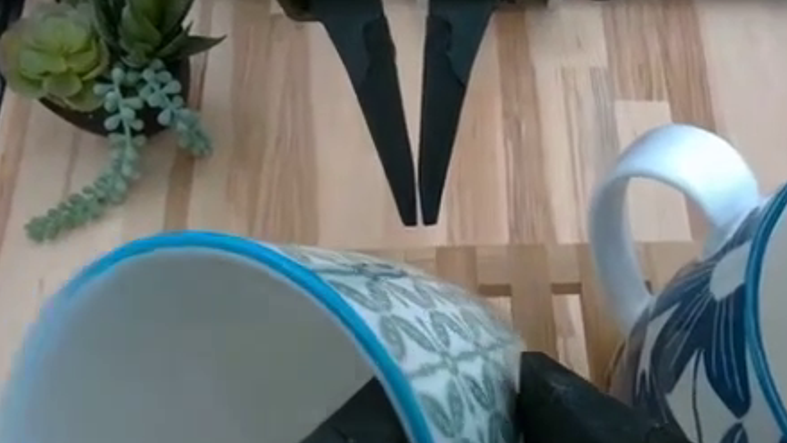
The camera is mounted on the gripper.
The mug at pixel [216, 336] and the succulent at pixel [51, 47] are 317 millimetres apart.
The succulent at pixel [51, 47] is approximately 62 millimetres in width.
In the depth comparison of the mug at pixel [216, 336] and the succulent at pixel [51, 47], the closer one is the mug.
